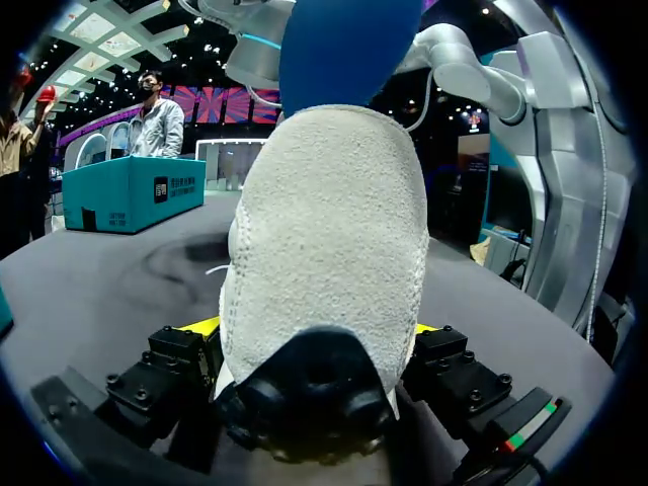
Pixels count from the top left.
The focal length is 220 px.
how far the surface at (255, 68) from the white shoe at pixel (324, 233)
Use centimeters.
I'd say 31.8 centimeters.
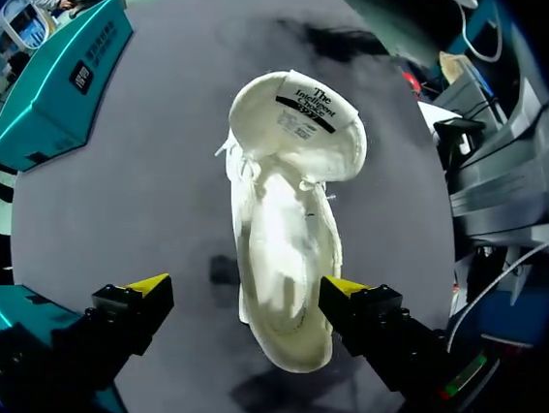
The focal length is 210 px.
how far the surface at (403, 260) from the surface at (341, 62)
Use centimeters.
I'd say 34.8 centimeters.
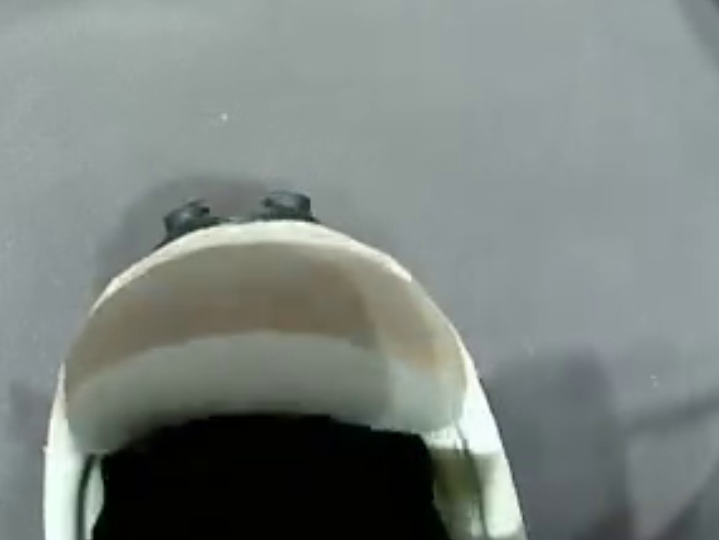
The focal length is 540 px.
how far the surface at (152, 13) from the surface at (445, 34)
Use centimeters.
I'd say 11.5 centimeters.
